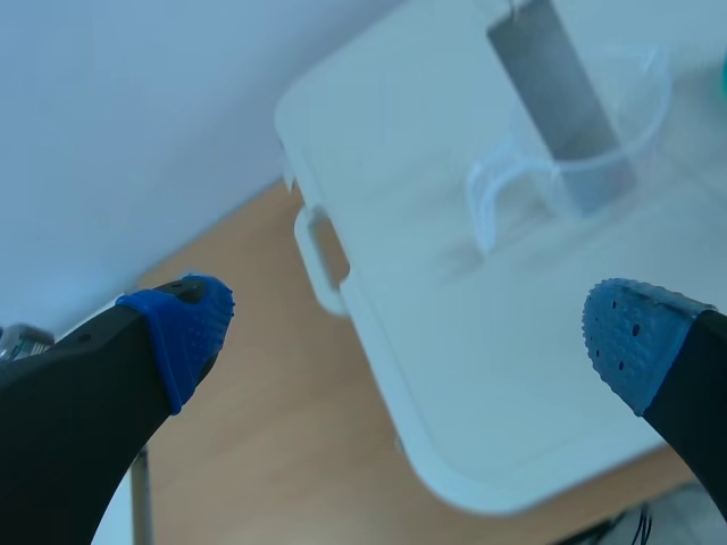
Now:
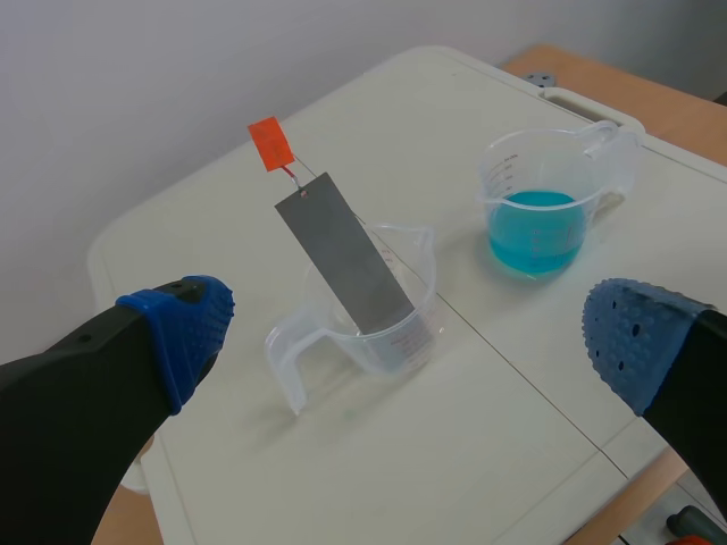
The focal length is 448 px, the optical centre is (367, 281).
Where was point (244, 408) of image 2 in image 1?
[434, 244]
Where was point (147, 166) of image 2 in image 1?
[315, 31]
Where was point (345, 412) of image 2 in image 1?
[536, 251]
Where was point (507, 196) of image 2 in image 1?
out of view
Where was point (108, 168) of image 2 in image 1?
[282, 35]
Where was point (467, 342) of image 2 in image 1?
[679, 186]
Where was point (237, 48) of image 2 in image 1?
out of view
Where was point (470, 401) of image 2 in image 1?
[679, 244]
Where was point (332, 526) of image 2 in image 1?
[522, 346]
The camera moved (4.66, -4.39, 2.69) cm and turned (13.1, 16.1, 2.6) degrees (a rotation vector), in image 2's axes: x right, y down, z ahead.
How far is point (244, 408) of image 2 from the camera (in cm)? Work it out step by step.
In image 1: (434, 244)
Lens distortion: small
Without the rotation = (434, 244) rotated by (-13.1, -16.1, -2.6) degrees = (307, 347)
Parallax in x = 307 - 244 = 63 px
Pixels from centre = 307 - 367 = -60 px
Depth = (focal length * move right - pixels from centre * move ahead) / parallax = (448 * 4.66 - (-60) * 2.69) / 63 = (2087.68 - (-161.4)) / 63 = 2249.08 / 63 = 35.7 cm
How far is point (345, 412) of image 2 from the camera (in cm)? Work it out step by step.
In image 1: (536, 251)
Lens distortion: small
Without the rotation = (536, 251) rotated by (-13.1, -16.1, -2.6) degrees = (404, 349)
Parallax in y = 349 - 412 = -63 px
Pixels from centre = 349 - 281 = 68 px
Depth = (focal length * move down - pixels from centre * move ahead) / parallax = (448 * (-4.39) - 68 * 2.69) / (-63) = (-1966.72 - 182.92) / (-63) = -2149.64 / (-63) = 34.1 cm
